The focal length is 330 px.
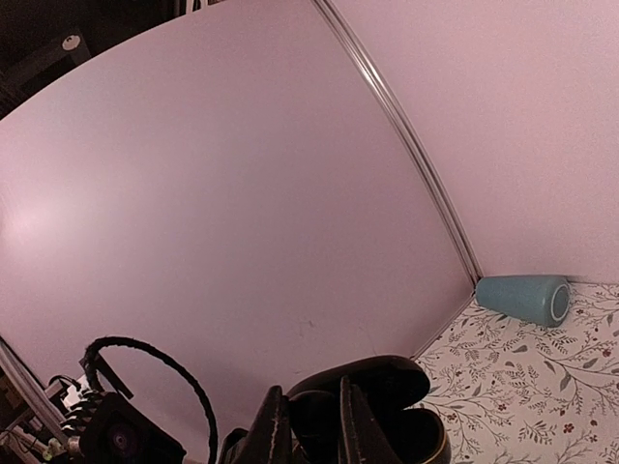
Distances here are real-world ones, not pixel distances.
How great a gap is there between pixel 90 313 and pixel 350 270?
54.7 cm

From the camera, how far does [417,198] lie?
0.780 m

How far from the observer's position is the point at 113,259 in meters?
0.544

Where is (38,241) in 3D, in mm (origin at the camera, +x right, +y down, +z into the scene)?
(-528, 21, 487)

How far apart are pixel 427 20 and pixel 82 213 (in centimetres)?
76.6

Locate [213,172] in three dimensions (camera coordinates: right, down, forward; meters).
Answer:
(-0.190, -0.112, 0.616)

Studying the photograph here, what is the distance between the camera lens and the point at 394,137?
0.765 metres

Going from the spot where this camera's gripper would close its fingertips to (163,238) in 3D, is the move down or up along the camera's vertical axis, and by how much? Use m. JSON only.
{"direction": "up", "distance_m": 0.037}

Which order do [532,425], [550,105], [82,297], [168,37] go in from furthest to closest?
1. [168,37]
2. [82,297]
3. [550,105]
4. [532,425]

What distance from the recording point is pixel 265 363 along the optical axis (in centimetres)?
63.7

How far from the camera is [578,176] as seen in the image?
44.8 centimetres

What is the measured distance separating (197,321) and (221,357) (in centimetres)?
8.8

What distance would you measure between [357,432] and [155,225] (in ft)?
1.956

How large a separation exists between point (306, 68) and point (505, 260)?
0.660 m

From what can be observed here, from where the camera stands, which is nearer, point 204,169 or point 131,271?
point 131,271

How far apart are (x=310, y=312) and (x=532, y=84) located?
0.614 meters

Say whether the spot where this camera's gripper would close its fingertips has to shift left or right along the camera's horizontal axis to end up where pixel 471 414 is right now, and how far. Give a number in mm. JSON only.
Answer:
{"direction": "right", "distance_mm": 270}

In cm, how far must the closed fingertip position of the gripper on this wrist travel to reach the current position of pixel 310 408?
1.3

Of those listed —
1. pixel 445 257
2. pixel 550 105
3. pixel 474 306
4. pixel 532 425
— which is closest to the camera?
pixel 532 425

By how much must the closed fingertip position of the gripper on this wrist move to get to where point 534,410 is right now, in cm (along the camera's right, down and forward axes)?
(34.6, 22.8, 28.5)

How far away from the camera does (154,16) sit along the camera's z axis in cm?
201.5

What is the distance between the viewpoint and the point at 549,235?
56.4cm

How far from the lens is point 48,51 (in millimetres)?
1686

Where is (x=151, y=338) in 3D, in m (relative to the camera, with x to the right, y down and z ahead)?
(-0.307, 0.209, 0.561)

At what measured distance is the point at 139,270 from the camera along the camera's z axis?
0.562m

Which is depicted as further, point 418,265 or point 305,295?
point 418,265

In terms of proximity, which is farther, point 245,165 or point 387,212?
point 387,212
